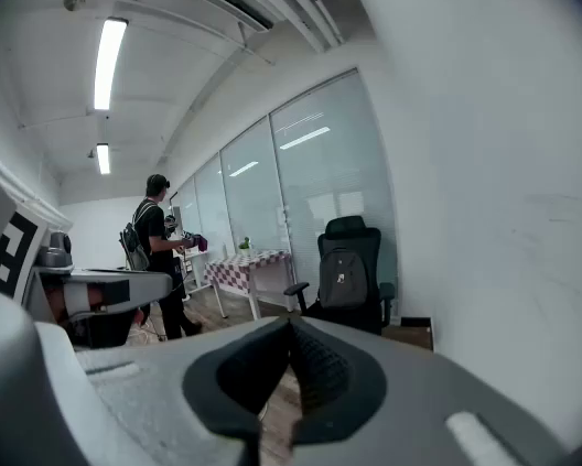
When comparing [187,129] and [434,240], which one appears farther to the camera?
[187,129]

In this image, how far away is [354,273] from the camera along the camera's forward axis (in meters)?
1.177

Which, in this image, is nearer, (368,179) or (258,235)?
(368,179)

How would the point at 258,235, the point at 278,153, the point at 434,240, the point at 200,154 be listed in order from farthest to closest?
the point at 200,154 → the point at 258,235 → the point at 278,153 → the point at 434,240

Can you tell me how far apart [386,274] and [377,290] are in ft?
1.029

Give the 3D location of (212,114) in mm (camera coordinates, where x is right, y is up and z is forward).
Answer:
(-1384, 2104, 2418)

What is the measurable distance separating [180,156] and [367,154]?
4.150m

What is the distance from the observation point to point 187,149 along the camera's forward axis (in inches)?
122.85

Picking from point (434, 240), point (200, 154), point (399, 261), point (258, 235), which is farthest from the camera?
point (200, 154)

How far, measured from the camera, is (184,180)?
134.60 inches

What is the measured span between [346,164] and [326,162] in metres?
0.198

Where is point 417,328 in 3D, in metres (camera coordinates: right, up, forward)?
(1.158, -0.876, 1.186)

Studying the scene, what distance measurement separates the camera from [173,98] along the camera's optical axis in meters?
2.069

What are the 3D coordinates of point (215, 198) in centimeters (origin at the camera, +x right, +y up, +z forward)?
(-132.9, 60.5, 276.1)

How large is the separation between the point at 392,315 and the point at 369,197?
3.694 feet

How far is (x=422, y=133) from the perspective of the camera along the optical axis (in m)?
0.956

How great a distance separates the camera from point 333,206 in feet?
5.053

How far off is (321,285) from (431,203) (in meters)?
1.043

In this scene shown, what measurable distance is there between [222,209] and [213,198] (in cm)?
35.2

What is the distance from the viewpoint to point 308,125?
1531mm

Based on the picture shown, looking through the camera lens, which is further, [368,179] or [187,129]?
[187,129]

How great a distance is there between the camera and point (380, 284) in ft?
3.023

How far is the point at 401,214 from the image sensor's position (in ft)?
3.881
